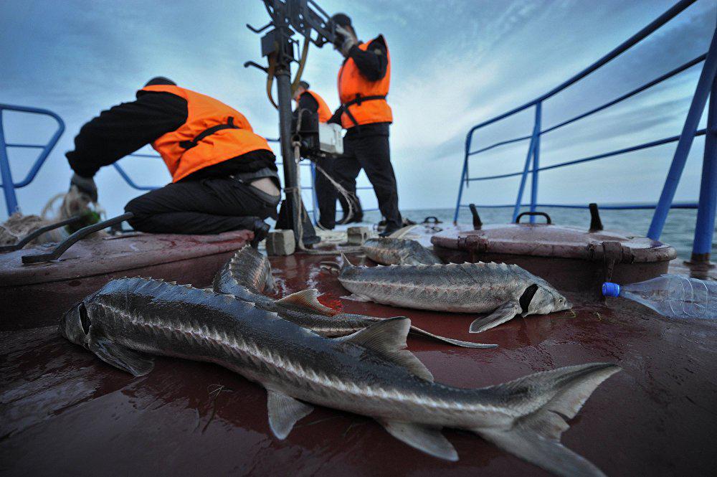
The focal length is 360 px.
the sturgeon at (x=297, y=303) observed depth (metres) ... 0.99
spatial distance the spot at pixel (x=89, y=139) to the sturgeon at (x=297, y=303) (metres) ... 1.47
dist the black pants at (x=201, y=207) to the standing man at (x=365, y=119) (metres) ... 1.41
camera-to-spot at pixel (x=89, y=139) distance (metres) ... 1.71
the spot at pixel (x=127, y=374) distance to camera (metres) ... 0.93
depth reading for the standing man at (x=365, y=119) (metres) ... 2.71
